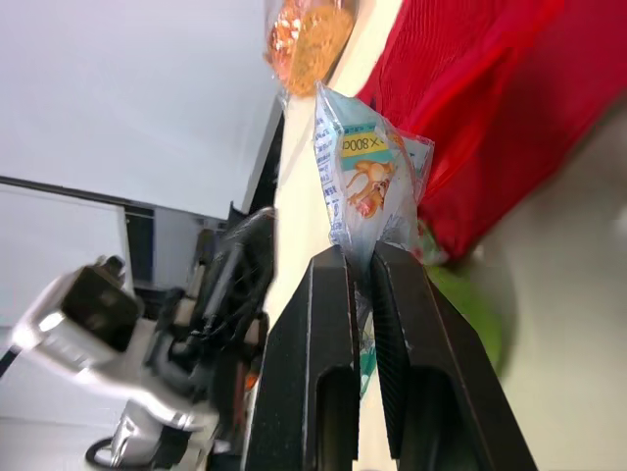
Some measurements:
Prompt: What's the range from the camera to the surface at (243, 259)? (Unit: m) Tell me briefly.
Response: The camera is separated from the surface at (243, 259) by 0.174 m.

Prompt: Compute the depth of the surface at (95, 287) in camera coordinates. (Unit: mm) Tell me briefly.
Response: In this image, the depth of the surface at (95, 287) is roughly 198 mm.

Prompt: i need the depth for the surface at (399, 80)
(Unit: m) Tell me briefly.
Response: The camera is separated from the surface at (399, 80) by 0.231 m.

